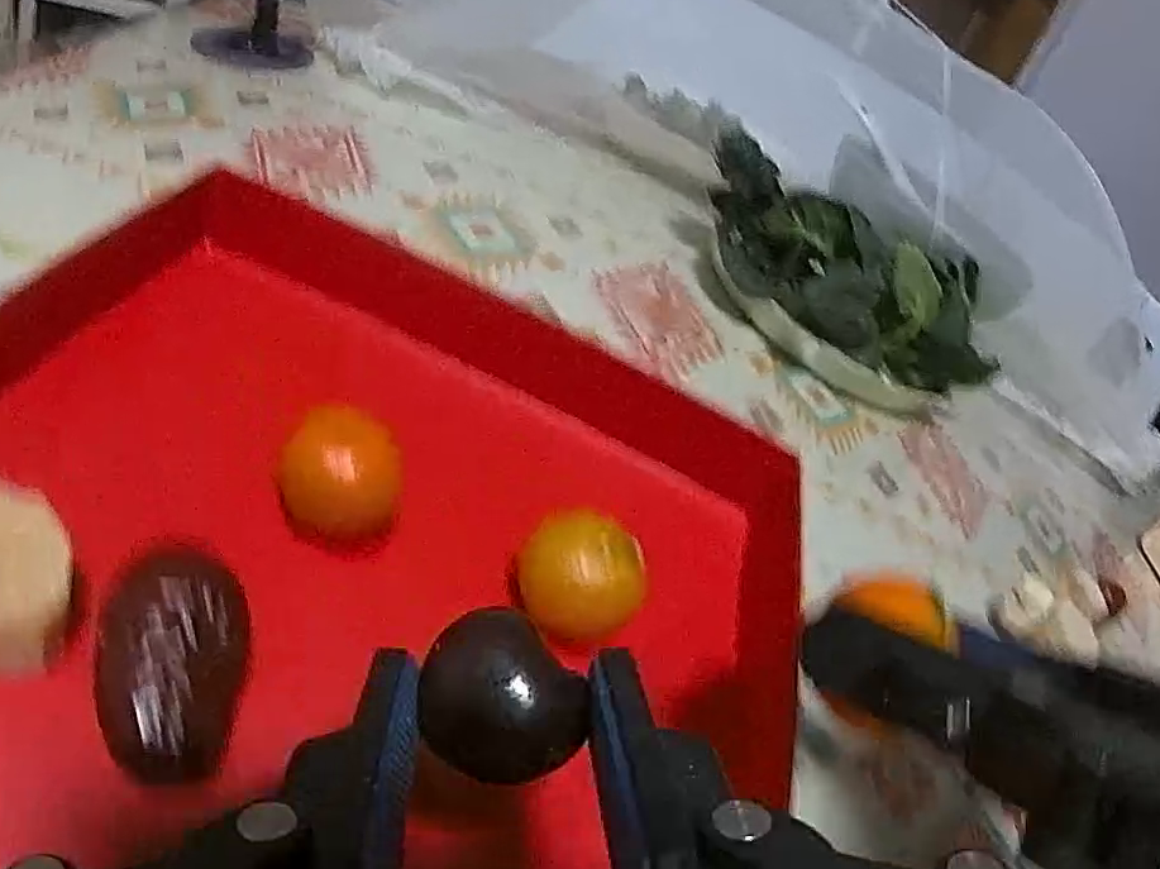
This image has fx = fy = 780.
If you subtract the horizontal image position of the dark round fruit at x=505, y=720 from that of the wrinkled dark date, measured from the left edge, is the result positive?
no
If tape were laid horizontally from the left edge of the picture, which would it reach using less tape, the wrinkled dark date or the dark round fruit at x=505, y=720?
the wrinkled dark date
